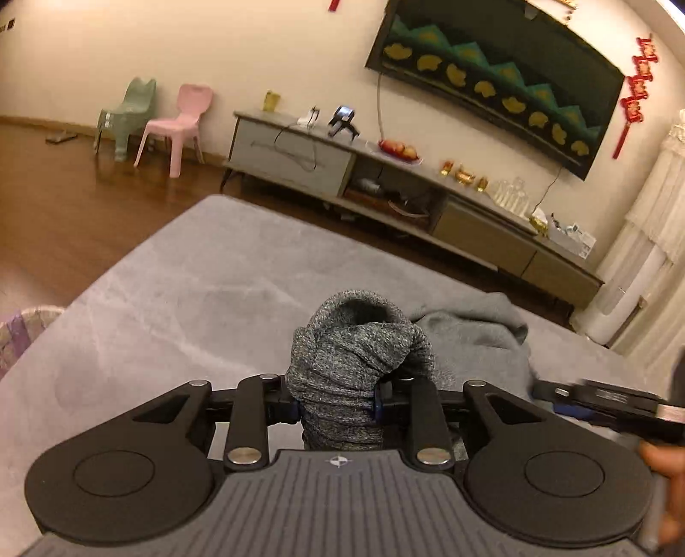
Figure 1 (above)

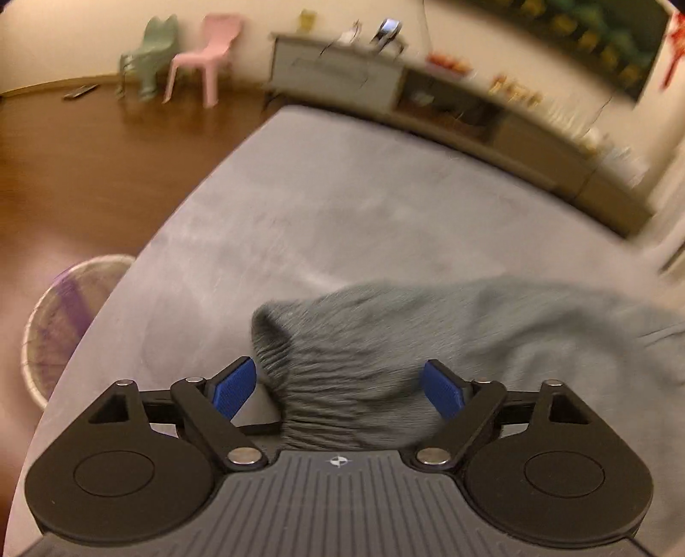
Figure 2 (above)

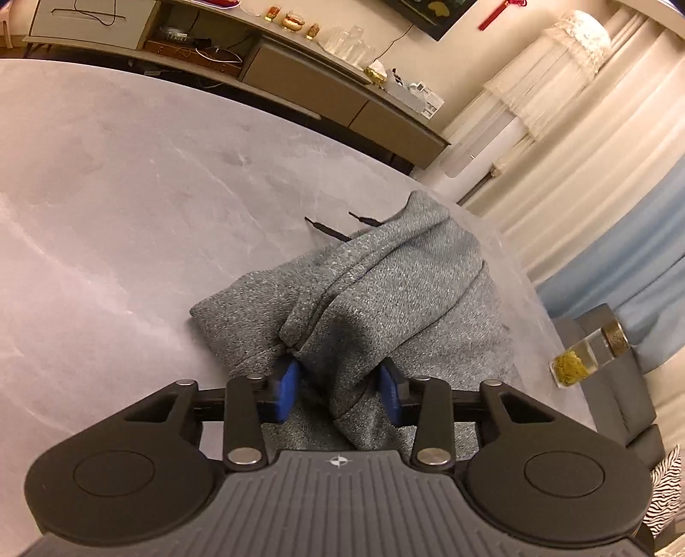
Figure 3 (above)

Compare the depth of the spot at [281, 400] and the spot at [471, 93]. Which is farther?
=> the spot at [471, 93]
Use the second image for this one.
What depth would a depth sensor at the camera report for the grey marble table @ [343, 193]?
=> about 34 centimetres
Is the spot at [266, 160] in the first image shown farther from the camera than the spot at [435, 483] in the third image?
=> yes
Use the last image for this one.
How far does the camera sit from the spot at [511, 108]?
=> about 145 centimetres
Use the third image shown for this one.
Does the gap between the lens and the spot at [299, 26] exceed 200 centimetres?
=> no
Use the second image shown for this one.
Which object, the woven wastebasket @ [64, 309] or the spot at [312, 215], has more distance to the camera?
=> the woven wastebasket @ [64, 309]
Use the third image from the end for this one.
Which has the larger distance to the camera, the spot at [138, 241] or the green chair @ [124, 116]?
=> the green chair @ [124, 116]
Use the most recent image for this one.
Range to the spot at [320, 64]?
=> about 118 centimetres
